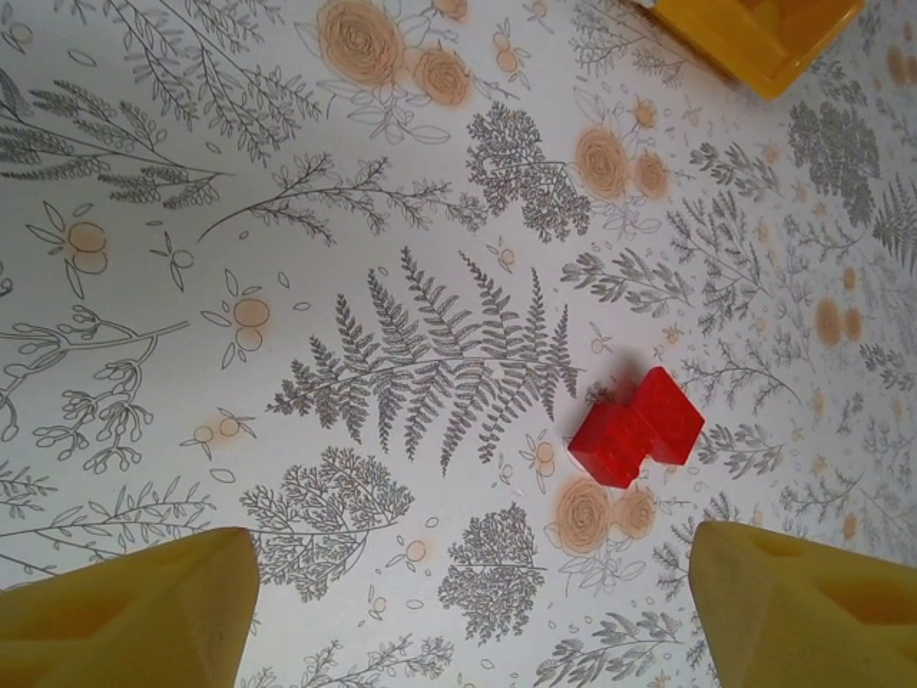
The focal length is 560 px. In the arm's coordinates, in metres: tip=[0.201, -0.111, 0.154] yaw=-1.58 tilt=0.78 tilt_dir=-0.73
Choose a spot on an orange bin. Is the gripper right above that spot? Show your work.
Orange bin: pixel (745, 30)
Going straight down, the gripper lands at: (270, 471)
Error right in the picture ≈ 0.258 m
Error up in the picture ≈ 0.243 m
Picture right, in the arm's axes = (cos(yaw), sin(yaw)) = (cos(-1.58), sin(-1.58)) = (-0.009, -1.000)
Picture up, in the arm's axes = (-sin(yaw), cos(yaw)) = (1.000, -0.009)
Move = error right × picture right + error up × picture up = 0.258 × (-0.009, -1.000) + 0.243 × (1.000, -0.009) = (0.241, -0.260) m
New position = tip + move = (0.201, -0.111) + (0.241, -0.260) = (0.442, -0.371) m
Length of the move = √(0.241² + (-0.260)²) = 0.355 m
Lined up (within 0.02 m)? 0.355 ≥ 0.02, so no
